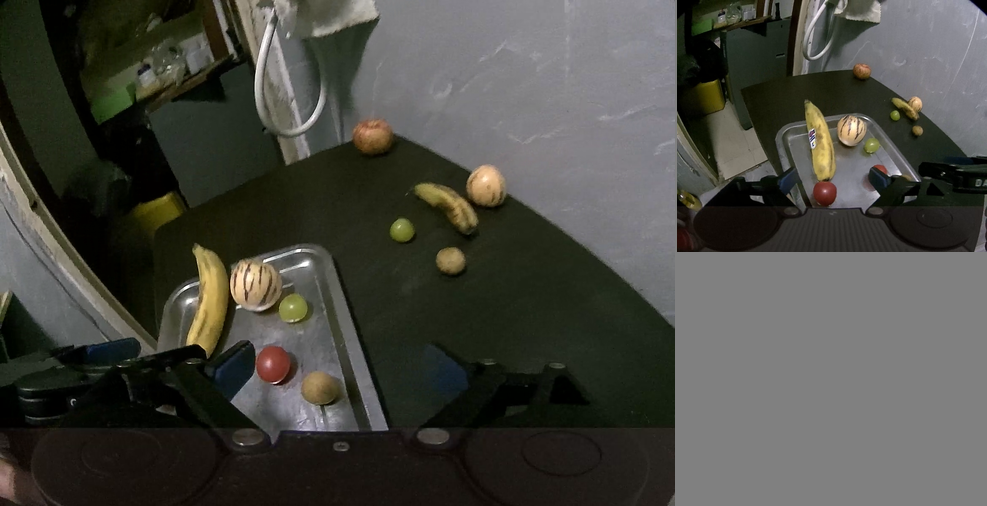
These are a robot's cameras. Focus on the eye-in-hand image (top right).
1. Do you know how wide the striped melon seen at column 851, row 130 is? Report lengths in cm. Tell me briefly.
Around 4.9 centimeters, I'd say.
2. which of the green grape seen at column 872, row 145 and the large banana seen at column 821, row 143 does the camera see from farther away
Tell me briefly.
Farther: the green grape
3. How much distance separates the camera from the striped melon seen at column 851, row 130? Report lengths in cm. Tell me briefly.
The striped melon seen at column 851, row 130 sits about 22.7 centimeters away.
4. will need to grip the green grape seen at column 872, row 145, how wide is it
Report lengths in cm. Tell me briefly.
About 3.2 centimeters.
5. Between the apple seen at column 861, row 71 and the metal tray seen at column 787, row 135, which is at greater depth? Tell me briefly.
The apple is further.
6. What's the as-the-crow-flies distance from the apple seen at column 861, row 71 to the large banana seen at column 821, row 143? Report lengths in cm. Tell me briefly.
Somewhere around 36.1 centimeters.
